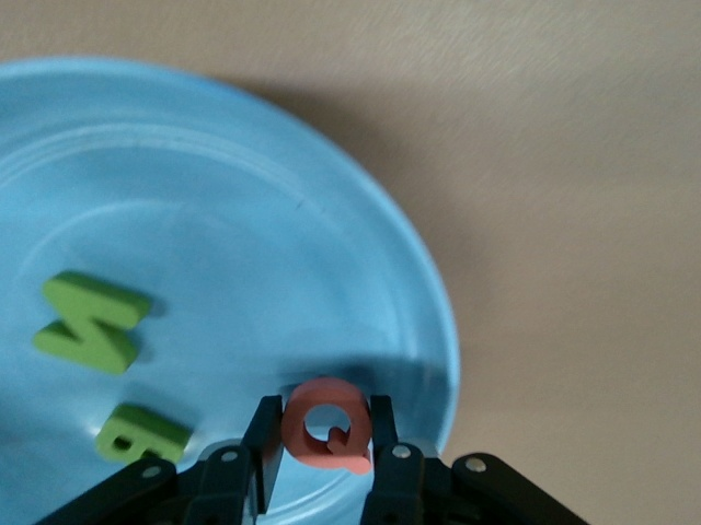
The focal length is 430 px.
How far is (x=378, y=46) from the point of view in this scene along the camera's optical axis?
123 mm

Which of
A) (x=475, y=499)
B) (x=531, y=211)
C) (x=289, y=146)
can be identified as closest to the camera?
(x=475, y=499)

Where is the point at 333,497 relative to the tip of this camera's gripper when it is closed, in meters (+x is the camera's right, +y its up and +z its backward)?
(0.003, -0.033, -0.003)

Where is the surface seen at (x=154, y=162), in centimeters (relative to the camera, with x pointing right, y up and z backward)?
(-6.0, 3.1, -12.8)

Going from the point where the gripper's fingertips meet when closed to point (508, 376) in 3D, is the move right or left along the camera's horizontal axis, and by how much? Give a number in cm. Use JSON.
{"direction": "right", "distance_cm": 7.2}

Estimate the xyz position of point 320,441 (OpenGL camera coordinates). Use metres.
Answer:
(-0.012, -0.063, -0.149)

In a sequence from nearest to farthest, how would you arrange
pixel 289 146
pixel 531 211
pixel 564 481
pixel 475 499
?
pixel 475 499 → pixel 289 146 → pixel 531 211 → pixel 564 481

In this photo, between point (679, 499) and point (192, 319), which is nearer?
point (192, 319)

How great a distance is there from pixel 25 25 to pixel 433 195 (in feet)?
0.421

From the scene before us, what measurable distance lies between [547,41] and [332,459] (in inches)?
5.86

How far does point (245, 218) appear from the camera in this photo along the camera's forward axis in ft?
0.445

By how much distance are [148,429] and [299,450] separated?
0.203 ft

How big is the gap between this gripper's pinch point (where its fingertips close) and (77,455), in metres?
0.100

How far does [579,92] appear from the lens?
0.129 meters

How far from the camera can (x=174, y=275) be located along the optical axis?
0.142 metres

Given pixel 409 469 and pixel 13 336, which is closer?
pixel 409 469

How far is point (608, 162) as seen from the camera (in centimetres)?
13.7

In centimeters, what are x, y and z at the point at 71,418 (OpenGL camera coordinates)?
(-10.8, -5.9, -16.1)

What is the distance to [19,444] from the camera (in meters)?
0.161

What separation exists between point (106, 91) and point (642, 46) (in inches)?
5.98

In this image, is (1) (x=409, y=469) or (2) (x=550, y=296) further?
(2) (x=550, y=296)

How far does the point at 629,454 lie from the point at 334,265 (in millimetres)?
156

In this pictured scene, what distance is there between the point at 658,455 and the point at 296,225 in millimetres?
185

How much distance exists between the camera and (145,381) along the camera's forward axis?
6.17 inches

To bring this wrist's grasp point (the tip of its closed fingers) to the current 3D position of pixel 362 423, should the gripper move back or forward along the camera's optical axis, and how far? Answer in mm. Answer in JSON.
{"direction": "back", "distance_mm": 20}

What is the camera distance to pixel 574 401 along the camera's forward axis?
171 mm

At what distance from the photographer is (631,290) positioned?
0.154 meters
